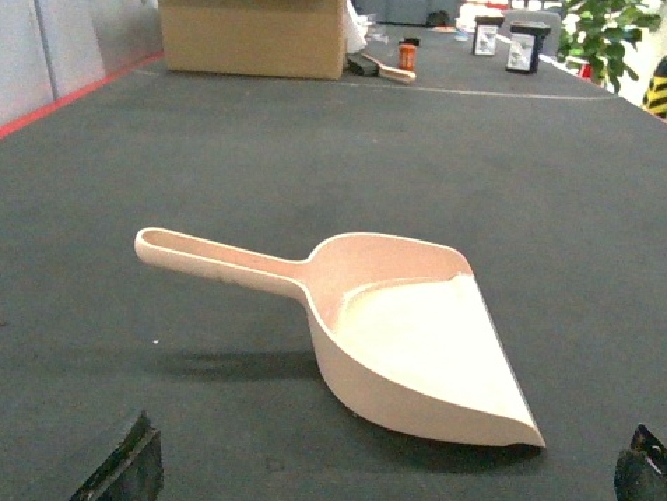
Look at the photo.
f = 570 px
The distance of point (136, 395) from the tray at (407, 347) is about 0.20m.
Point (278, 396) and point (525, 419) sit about 0.17m from each other.
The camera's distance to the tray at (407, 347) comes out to 0.44m.
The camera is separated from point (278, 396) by 0.39m.
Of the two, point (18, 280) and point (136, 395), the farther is point (18, 280).
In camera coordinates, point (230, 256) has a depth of 0.42m.
